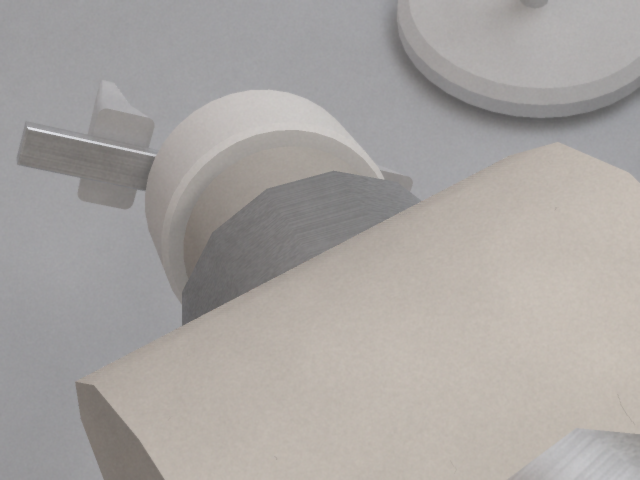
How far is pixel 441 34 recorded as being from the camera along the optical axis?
605 millimetres

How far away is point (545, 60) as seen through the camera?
1.947 ft

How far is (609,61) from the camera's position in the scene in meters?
0.592

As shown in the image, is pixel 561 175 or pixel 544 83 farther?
pixel 544 83

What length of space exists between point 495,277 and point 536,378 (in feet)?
0.063

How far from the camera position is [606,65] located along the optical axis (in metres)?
0.591

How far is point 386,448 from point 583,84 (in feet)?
1.321

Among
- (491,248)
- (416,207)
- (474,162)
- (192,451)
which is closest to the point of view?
(192,451)

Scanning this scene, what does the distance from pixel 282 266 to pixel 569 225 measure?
0.063m

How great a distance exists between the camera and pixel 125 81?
617 mm

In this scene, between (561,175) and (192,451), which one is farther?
(561,175)

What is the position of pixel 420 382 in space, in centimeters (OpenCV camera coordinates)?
(1.6, 2.2, 21.4)

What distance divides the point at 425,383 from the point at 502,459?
0.054ft

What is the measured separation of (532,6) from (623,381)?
0.417 meters

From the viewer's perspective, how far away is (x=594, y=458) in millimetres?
211

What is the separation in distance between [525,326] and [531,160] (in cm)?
4.4

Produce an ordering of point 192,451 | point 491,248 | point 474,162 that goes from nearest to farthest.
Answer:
point 192,451, point 491,248, point 474,162

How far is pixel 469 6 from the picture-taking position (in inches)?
24.25

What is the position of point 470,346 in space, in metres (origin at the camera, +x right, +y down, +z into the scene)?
(0.024, 0.017, 0.218)

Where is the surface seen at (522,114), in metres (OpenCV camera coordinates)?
(0.087, -0.054, 0.590)

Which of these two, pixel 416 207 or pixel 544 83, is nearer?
pixel 416 207

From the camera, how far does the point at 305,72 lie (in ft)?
2.027

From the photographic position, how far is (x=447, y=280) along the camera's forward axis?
0.226 m
